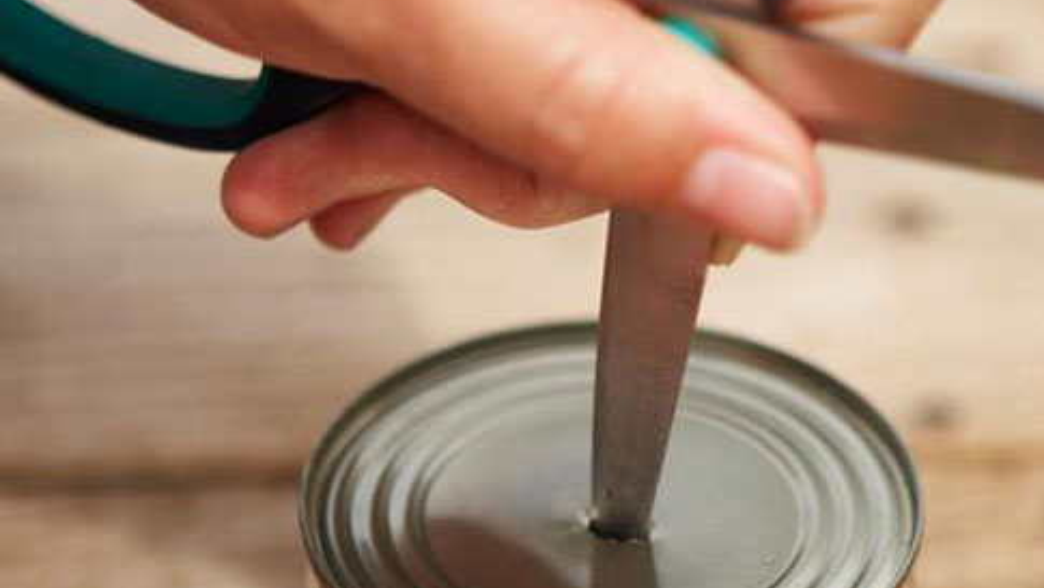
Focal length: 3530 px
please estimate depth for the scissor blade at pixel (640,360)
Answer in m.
That's 0.398 m.
